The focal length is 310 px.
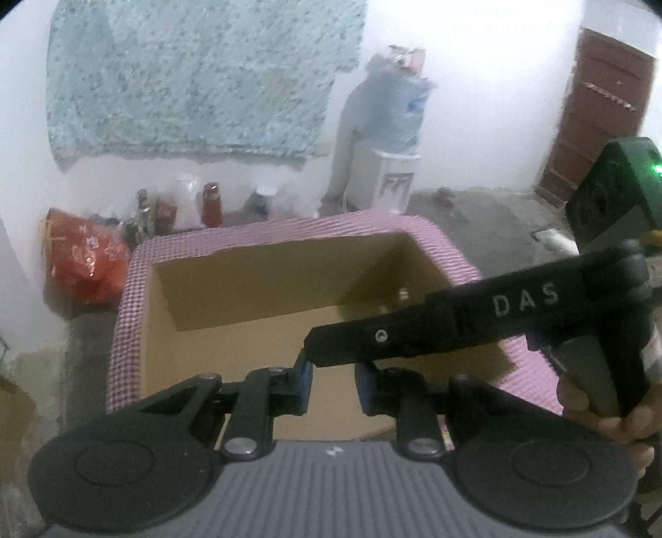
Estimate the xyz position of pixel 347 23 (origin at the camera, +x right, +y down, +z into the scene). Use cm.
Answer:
(6.8, -108.4, 105.7)

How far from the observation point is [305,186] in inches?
59.57

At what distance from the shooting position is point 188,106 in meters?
1.02

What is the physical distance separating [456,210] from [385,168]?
687 millimetres

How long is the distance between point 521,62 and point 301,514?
95.32 inches

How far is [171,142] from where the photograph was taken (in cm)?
107.6

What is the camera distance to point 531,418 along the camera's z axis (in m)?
0.06

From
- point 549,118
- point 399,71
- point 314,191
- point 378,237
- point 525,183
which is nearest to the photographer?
point 378,237

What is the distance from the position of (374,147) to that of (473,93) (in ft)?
2.71

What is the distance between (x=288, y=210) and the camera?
1.41 meters

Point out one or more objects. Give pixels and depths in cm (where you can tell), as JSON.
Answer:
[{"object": "red jar", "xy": [212, 204], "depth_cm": 126.2}, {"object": "water dispenser", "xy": [393, 181]}, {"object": "brown door", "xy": [597, 115]}, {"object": "pink-and-white checked cloth", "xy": [272, 229], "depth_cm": 55.5}]

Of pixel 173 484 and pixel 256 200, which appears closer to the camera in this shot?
pixel 173 484

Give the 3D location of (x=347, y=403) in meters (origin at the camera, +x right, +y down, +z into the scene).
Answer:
(0.017, 0.145, 0.315)

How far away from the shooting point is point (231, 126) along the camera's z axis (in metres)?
1.16

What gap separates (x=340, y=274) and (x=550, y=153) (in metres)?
2.92

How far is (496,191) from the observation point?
7.170 feet

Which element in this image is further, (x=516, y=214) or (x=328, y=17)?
(x=516, y=214)

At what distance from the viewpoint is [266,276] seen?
0.35m
